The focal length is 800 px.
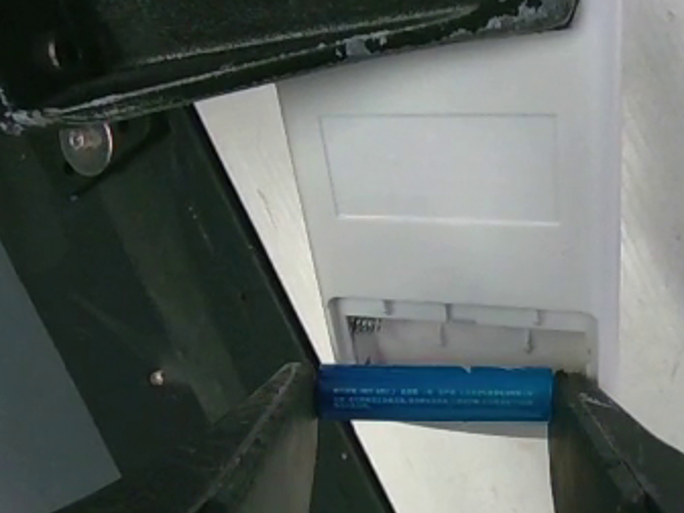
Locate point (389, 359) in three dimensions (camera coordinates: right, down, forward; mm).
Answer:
(9, 20, 155)

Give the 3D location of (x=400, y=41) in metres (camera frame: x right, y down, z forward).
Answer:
(0.008, -0.029, 0.109)

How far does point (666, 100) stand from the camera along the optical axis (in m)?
0.236

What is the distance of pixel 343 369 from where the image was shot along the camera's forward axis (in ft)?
0.484

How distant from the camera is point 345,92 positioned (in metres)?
0.125

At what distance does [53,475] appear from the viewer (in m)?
0.427

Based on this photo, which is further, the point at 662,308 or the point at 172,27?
the point at 662,308

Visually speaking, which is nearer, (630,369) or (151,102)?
(151,102)

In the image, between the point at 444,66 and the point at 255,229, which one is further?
the point at 255,229

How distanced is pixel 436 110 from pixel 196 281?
0.242 metres

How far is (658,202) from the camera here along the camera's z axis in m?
0.242

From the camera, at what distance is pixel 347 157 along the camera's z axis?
13.1 centimetres

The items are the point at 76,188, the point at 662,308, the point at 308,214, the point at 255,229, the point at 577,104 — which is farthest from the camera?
the point at 76,188

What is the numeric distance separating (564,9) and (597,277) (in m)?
0.044

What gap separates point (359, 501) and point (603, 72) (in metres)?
0.253

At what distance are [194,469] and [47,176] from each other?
31.1 centimetres

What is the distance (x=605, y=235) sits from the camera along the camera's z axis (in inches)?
4.80

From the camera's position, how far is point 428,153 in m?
0.125

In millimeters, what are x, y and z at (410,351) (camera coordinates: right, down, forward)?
(13, 18, 153)

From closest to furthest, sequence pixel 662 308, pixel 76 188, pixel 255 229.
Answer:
1. pixel 662 308
2. pixel 255 229
3. pixel 76 188

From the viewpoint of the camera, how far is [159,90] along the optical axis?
0.118m

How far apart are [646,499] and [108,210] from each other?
0.316 m

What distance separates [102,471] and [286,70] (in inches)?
13.23
